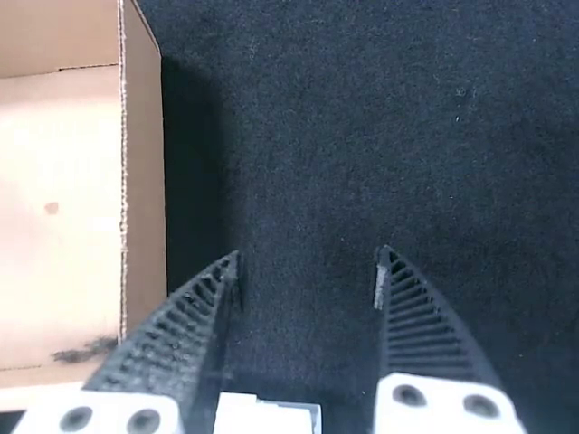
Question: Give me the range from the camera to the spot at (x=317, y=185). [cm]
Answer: 18.3

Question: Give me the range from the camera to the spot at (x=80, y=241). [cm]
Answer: 18.8

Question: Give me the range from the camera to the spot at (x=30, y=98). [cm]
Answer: 20.4

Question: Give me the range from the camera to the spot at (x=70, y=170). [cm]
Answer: 19.5

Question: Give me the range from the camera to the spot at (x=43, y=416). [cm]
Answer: 7.2

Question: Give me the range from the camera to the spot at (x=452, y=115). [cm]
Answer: 18.8

